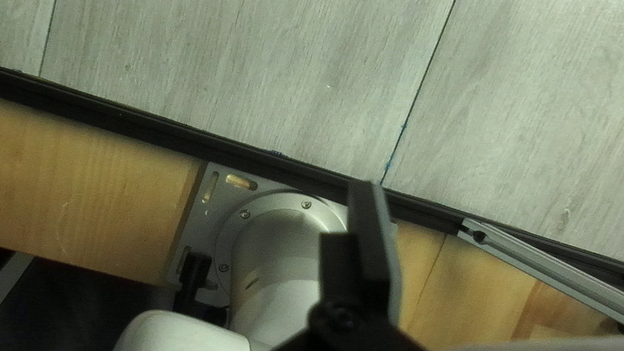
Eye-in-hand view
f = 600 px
Pixel x=405, y=13 to pixel x=172, y=256, how far? Use inches. Format: JSON
Answer:
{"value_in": 11.4}
Give me the range from the camera to pixel x=405, y=13. Use inches. Format: JSON
Answer:
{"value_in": 19.9}
Could you work out the distance between pixel x=522, y=110 and pixel x=4, y=169? Use inches. Format: JSON
Answer:
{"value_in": 17.6}
Looking at this photo, what's the depth of pixel x=172, y=256? Use inches. Format: JSON
Answer:
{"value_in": 21.1}
What distance is pixel x=522, y=110 from the camera at? Use inches. Format: JSON
Answer:
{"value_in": 21.2}
Next, the distance between pixel x=481, y=126 and pixel x=400, y=56. Use inches. Format: JSON
Answer:
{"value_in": 3.8}
Where along the depth axis is pixel x=400, y=56, counting from the camera? Use inches. Format: JSON
Answer:
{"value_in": 20.3}
